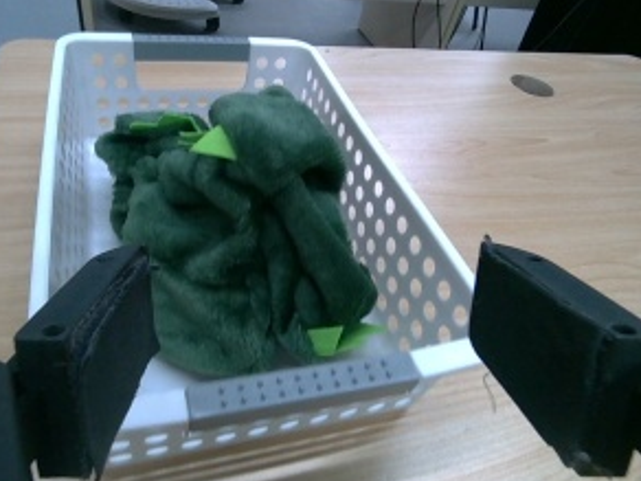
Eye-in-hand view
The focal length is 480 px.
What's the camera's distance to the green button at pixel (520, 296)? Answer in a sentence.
I can't answer that: there isn't a green button in the photo.

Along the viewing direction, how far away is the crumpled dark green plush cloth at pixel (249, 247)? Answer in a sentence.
The crumpled dark green plush cloth at pixel (249, 247) sits 8.1 inches from the camera.

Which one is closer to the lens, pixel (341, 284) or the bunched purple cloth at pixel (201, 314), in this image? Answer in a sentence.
This image doesn't seem to have a bunched purple cloth in it.

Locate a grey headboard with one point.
I can't answer that: there isn't a grey headboard in the photo.

